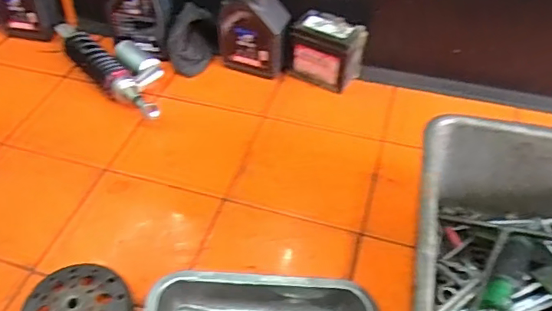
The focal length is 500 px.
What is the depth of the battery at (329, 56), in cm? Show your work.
Endpoints: (289, 43), (362, 59)
Real span ≈ 13.2 cm
Apparent span = sqrt((362 - 289)^2 + (59 - 43)^2) = 75 px
Distance from the camera = focal length * real span / apparent span = 500 * 13.2 / 75 = 88.0 cm
